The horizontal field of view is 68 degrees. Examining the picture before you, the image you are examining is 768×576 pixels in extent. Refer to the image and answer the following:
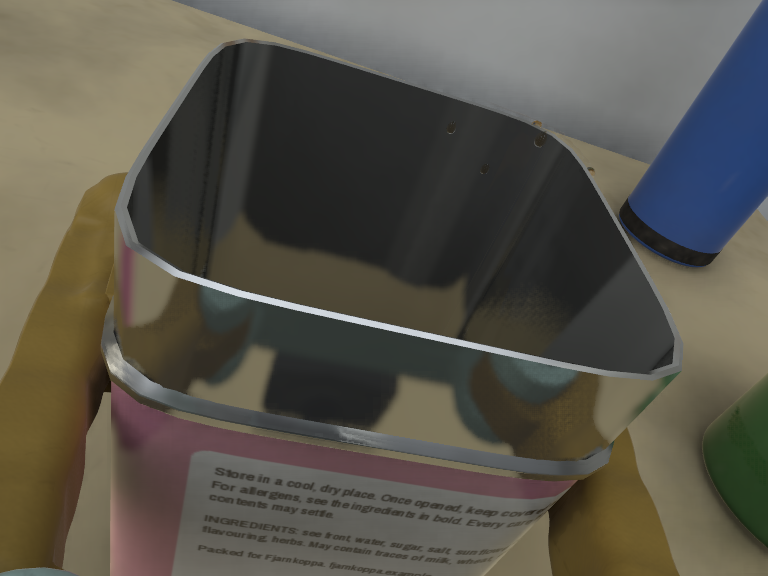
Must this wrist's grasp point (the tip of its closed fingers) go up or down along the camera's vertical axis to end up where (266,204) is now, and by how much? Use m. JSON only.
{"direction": "up", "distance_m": 0.018}

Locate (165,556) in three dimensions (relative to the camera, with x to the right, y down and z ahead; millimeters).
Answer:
(-36, 44, 93)

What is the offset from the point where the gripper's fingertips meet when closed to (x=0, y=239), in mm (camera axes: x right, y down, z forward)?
(-151, -19, 102)

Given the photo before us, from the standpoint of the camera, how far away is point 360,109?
119mm

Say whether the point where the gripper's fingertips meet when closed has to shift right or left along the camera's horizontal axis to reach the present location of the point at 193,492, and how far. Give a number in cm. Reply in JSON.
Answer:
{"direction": "left", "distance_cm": 1.8}

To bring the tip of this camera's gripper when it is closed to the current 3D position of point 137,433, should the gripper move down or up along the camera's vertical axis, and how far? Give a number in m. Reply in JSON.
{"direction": "down", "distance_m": 0.020}

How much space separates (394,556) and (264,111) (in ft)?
0.29

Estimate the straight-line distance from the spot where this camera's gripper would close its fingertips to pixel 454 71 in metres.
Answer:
0.47

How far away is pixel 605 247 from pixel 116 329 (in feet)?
0.25

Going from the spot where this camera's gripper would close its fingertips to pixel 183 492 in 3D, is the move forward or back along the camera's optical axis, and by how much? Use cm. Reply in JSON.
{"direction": "back", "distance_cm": 5.5}

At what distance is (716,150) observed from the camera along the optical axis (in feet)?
1.20

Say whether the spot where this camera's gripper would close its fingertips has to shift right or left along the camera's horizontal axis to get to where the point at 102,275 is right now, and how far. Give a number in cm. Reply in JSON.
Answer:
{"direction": "left", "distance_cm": 3.8}

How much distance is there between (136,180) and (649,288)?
7.1 cm

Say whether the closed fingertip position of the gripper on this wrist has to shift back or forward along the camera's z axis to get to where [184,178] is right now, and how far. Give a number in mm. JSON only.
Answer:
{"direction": "back", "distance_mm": 38}

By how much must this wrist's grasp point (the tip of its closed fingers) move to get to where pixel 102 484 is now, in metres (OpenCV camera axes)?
(-0.078, 0.062, 0.041)

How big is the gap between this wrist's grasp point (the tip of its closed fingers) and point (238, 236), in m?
0.03

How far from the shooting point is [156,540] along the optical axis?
0.09 m

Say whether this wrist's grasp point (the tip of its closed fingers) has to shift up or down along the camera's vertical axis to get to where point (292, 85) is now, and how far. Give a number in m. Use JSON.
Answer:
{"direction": "up", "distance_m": 0.040}

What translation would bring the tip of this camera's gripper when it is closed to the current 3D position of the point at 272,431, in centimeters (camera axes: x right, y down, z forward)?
(-0.5, 1.8, -6.7)

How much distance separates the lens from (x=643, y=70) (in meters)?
0.54
